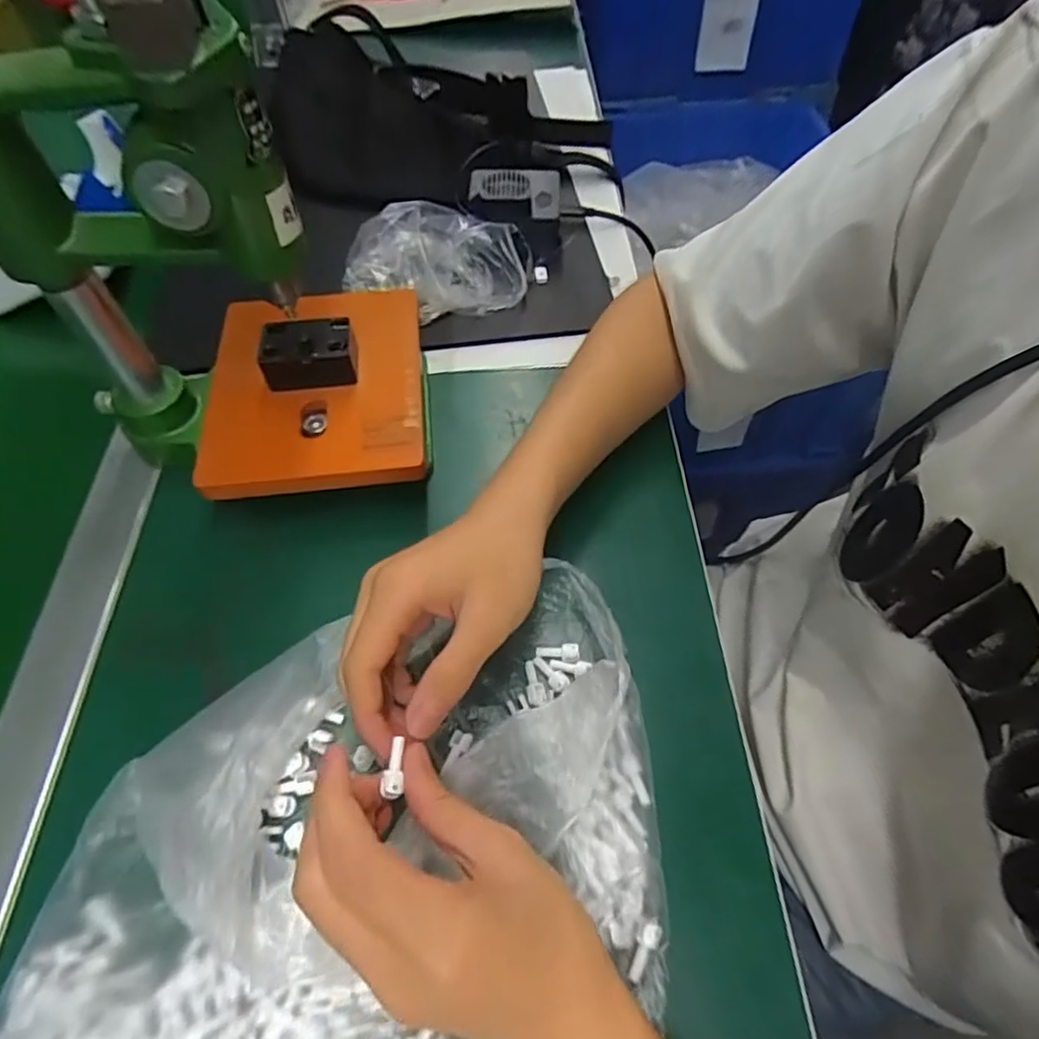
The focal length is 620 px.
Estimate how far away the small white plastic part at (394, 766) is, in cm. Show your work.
Edge pixels: (395, 736), (393, 801)
Actual size ≈ 2.7 cm
Size in pixels = √((395 − 393)² + (801 − 736)²) = 65 px
Distance = focal length × actual size / size in pixels = 620 × 2.7 / 65 = 25.8 cm
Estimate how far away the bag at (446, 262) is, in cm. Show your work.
Edge pixels: (352, 242), (527, 292)
Actual size ≈ 14.3 cm
Size in pixels = √((527 − 352)² + (292 − 242)²) = 182 px
Distance = focal length × actual size / size in pixels = 620 × 14.3 / 182 = 48.7 cm
